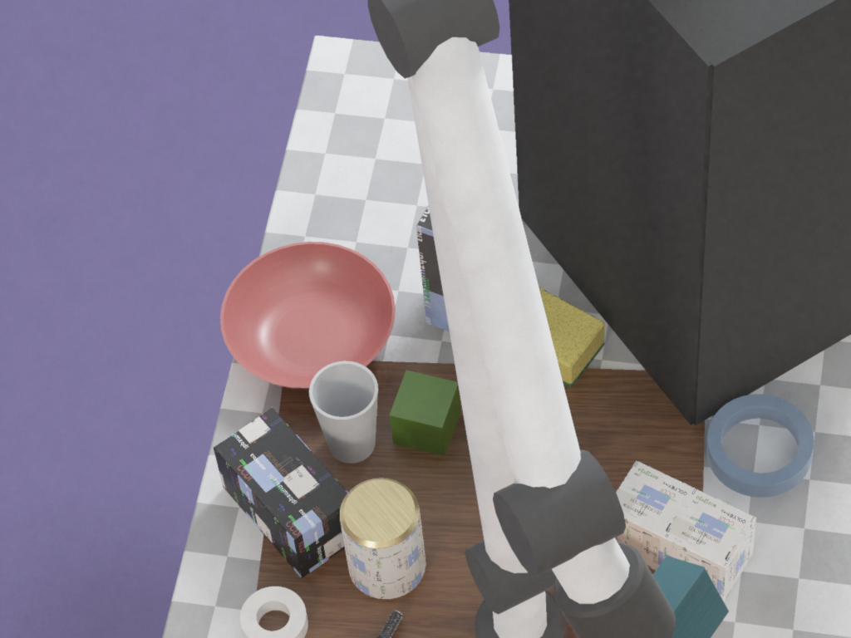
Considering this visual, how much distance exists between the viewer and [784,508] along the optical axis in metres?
2.547

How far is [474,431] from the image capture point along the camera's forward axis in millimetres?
2178

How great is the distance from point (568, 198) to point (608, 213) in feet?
0.296

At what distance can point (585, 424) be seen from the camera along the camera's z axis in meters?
2.609

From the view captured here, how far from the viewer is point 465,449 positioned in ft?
8.535

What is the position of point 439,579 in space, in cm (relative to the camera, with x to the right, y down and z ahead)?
(1.3, 24.9, 252.4)

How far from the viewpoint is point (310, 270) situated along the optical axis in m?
2.705

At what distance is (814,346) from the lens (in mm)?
2622

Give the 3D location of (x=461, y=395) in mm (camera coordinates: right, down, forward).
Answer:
(29, 62, 2156)

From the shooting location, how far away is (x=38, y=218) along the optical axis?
3.681 meters

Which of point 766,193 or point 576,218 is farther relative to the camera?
point 576,218

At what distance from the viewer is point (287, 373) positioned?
2.653 m

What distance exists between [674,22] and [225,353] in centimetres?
148.5

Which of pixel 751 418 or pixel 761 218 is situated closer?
pixel 761 218

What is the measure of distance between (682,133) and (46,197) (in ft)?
5.354

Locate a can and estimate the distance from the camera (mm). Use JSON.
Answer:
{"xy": [383, 538], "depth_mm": 2426}

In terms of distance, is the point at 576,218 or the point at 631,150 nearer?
the point at 631,150

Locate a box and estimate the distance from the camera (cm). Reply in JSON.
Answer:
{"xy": [685, 526], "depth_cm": 245.7}

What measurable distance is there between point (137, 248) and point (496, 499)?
6.145ft
